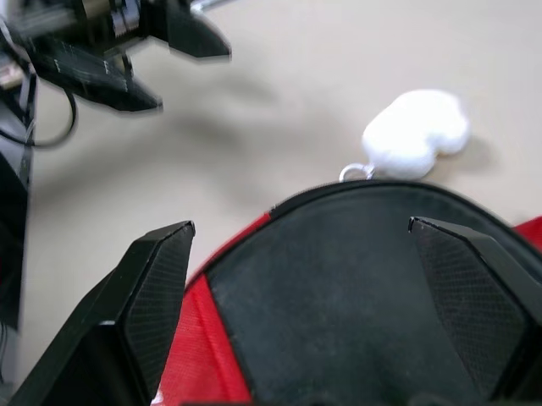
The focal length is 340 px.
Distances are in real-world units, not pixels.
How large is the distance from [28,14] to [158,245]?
16.3 cm

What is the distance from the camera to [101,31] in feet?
0.63

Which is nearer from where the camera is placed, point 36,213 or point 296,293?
point 296,293

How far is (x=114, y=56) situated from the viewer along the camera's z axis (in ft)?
0.69

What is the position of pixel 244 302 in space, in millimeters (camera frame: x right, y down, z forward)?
(-13, 56, 187)

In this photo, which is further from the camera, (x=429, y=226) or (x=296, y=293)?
(x=296, y=293)

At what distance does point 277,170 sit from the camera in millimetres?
268

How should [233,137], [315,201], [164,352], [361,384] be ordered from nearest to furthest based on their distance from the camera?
[164,352] → [361,384] → [315,201] → [233,137]

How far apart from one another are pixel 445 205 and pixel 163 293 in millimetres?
178

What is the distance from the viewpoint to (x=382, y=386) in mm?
150

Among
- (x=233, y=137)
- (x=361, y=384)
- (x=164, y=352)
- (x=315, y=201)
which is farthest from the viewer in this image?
(x=233, y=137)

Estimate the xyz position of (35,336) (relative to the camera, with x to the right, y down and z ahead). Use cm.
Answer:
(-15.4, 8.9, 22.1)

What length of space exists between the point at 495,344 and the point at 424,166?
0.588 feet

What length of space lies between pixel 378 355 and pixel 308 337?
0.03 m

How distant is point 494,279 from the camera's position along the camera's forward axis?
6.6 cm

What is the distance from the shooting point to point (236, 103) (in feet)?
1.10

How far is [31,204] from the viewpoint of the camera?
305 millimetres

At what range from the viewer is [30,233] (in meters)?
0.28

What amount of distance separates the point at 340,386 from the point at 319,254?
71 millimetres

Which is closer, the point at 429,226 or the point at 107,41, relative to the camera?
the point at 429,226

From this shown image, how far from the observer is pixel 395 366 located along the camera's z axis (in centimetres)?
15.4

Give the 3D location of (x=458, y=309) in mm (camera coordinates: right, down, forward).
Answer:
(46, 26, 79)
